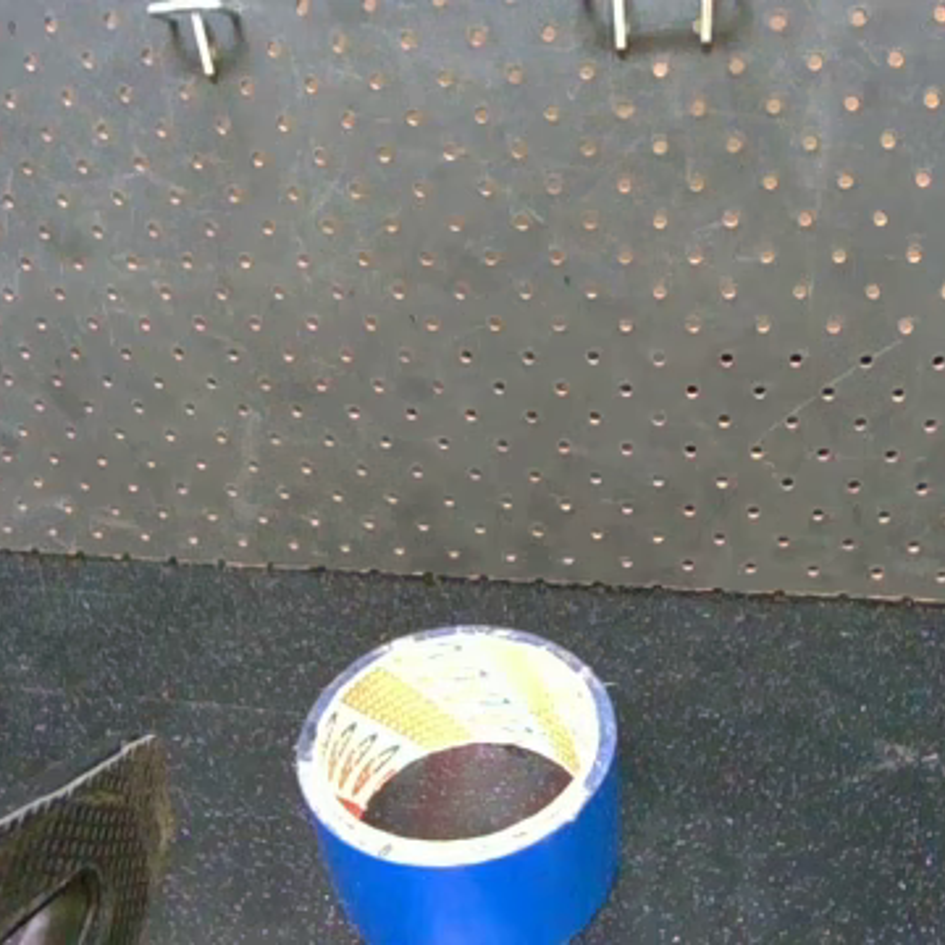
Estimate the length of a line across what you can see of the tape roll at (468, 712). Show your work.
Real size: about 8.6 cm
Edges: (300, 786), (618, 786)
Apparent size = 618 - 300 = 318 px
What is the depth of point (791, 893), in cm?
24.9
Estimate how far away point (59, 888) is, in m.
0.076
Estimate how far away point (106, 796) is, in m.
0.084
